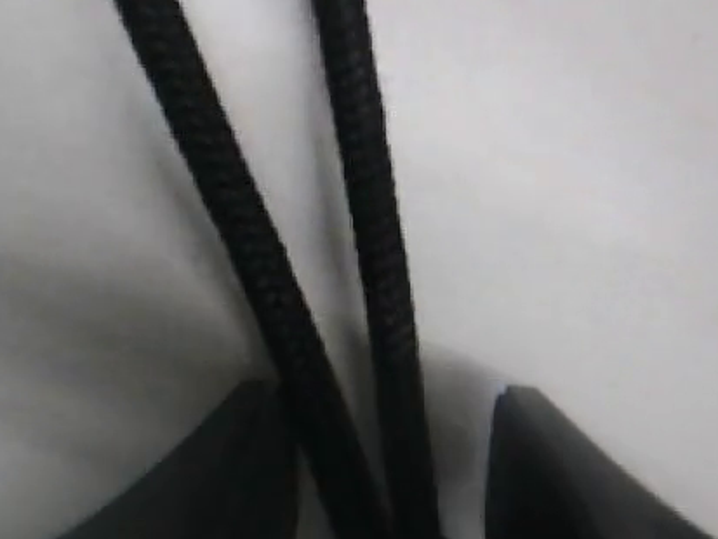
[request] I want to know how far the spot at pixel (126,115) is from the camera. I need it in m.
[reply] approx. 0.110 metres
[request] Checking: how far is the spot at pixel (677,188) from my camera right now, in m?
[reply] approx. 0.125 metres
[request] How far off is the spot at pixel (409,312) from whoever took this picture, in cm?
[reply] approx. 11.4 centimetres
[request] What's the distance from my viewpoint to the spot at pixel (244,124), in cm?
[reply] approx. 11.4 centimetres
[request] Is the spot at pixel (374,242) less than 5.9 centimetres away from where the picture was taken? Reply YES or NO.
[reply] NO
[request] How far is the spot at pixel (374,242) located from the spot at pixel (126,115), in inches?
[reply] approx. 1.4 inches
